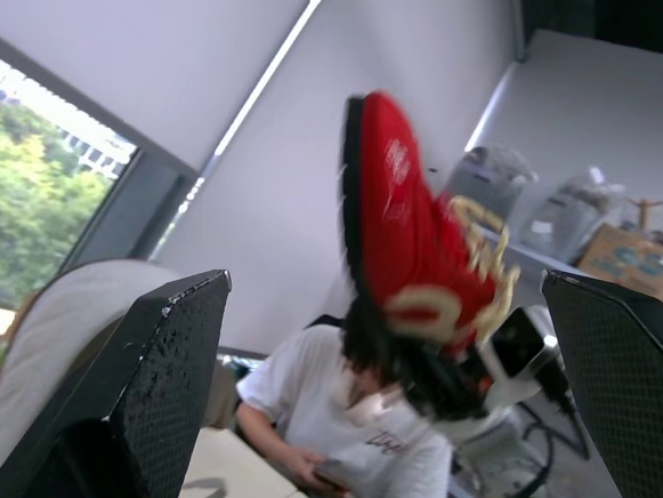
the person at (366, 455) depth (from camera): 41 inches
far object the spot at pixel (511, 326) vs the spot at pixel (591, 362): The spot at pixel (511, 326)
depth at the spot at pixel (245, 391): 45 inches
